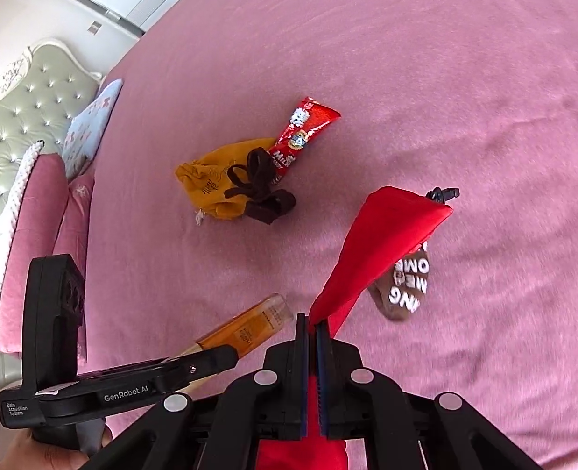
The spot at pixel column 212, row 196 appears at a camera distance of 34.7 cm.
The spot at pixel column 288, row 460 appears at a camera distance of 10.6 cm.
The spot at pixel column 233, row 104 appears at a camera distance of 43.5 cm.
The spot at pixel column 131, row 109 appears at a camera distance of 80.5 cm.
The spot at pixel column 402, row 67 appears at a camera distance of 27.3 cm.
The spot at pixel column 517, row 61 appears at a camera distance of 19.2 cm.
